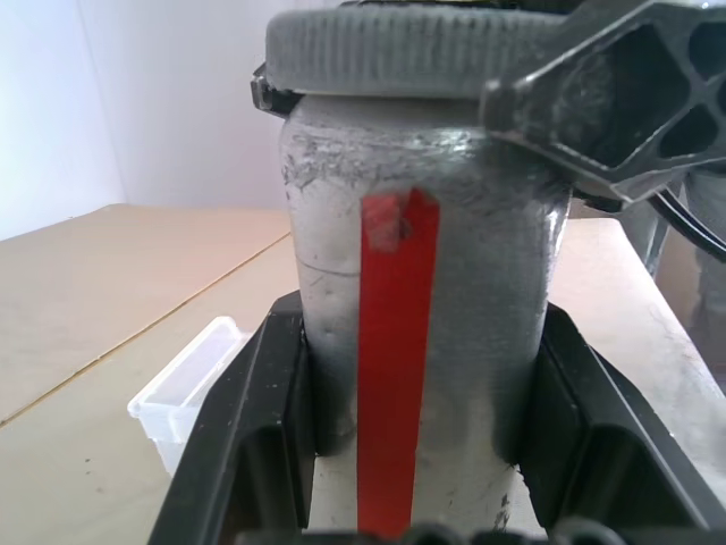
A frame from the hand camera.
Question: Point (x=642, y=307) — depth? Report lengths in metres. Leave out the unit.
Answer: 0.361

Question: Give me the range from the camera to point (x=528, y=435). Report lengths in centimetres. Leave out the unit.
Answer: 7.4

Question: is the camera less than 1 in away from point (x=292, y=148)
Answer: no

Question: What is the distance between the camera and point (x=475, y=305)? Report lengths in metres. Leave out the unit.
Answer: 0.059

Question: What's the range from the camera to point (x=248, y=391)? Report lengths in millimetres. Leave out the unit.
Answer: 63

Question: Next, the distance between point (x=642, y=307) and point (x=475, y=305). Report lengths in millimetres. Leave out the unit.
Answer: 368

